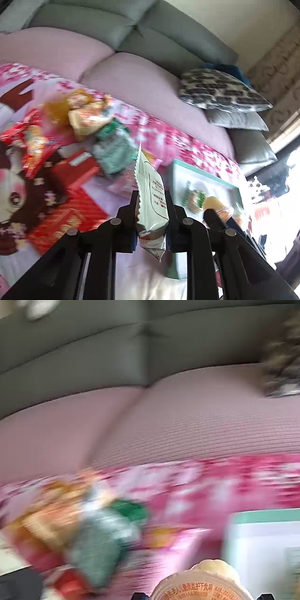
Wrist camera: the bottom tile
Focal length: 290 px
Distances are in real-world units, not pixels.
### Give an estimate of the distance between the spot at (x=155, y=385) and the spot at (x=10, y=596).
Approx. 32.9 in

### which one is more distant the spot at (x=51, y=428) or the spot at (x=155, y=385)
The spot at (x=155, y=385)

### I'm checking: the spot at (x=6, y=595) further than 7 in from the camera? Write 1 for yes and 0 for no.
0

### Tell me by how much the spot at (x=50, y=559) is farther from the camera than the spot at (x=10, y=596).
Approx. 7.7 in

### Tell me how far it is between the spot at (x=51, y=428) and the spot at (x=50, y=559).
Approx. 19.7 in

